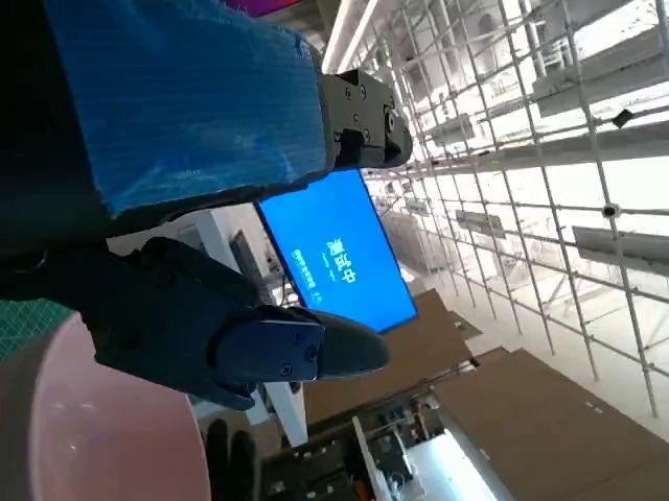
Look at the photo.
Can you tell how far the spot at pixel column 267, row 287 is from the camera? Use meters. 1.423m
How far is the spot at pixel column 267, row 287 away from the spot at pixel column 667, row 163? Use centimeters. 256.5cm
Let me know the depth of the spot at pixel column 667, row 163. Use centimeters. 245.6cm
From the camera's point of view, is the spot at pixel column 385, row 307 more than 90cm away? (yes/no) yes
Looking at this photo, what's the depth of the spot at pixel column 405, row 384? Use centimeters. 369.4cm
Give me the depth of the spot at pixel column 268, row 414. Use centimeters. 121.4cm
